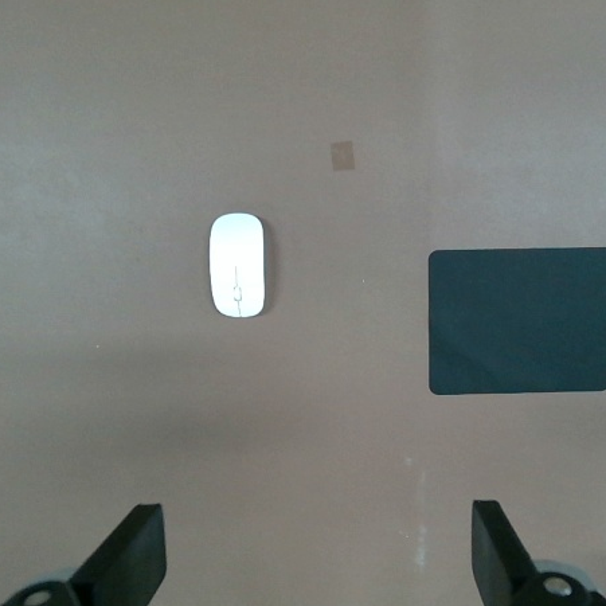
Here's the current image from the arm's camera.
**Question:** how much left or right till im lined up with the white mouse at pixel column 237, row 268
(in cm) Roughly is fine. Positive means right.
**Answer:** -12

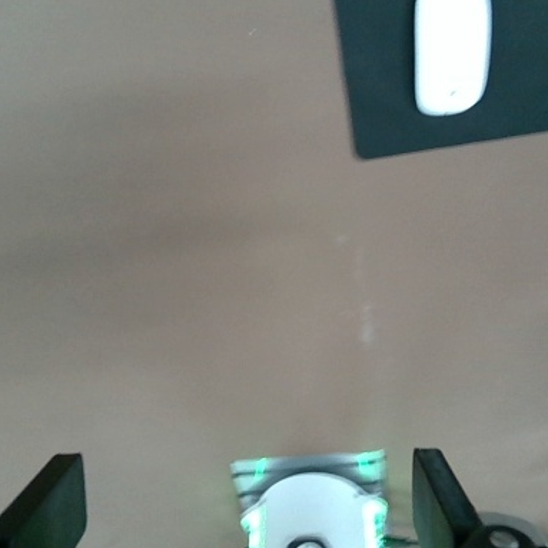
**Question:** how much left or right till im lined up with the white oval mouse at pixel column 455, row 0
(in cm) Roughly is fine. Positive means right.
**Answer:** 15

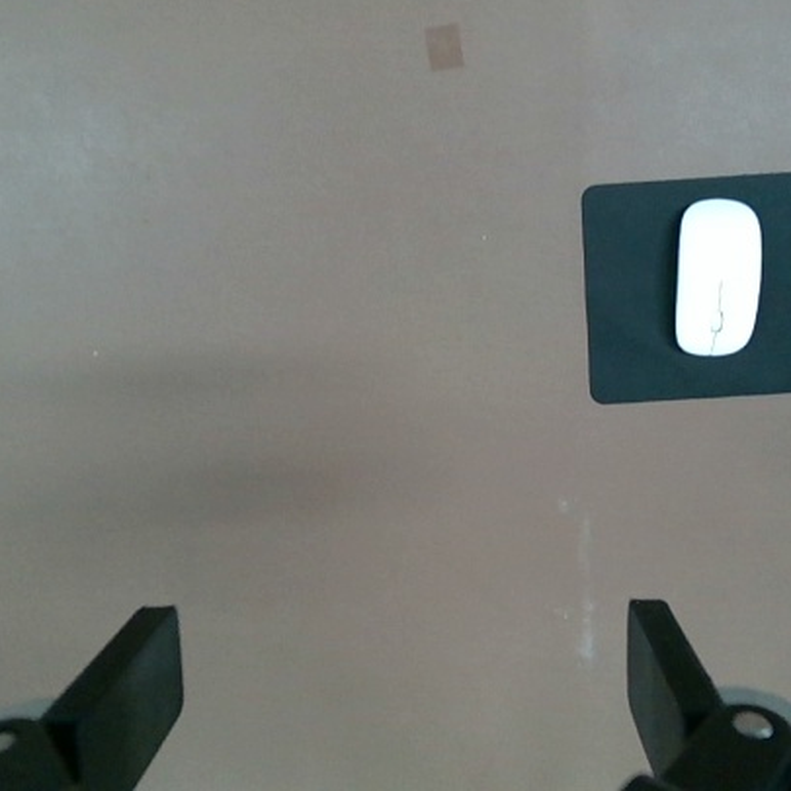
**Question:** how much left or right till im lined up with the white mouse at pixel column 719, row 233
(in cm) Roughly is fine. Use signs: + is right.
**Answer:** 20

